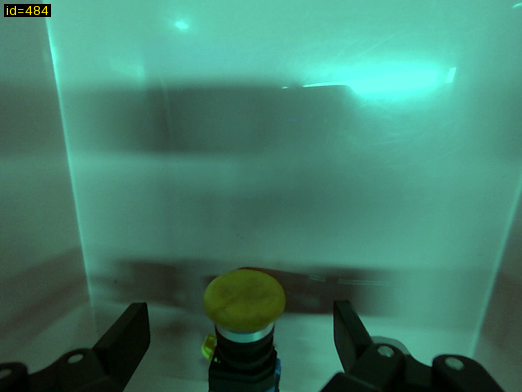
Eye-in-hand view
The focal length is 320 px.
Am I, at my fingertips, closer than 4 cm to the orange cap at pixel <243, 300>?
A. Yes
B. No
A
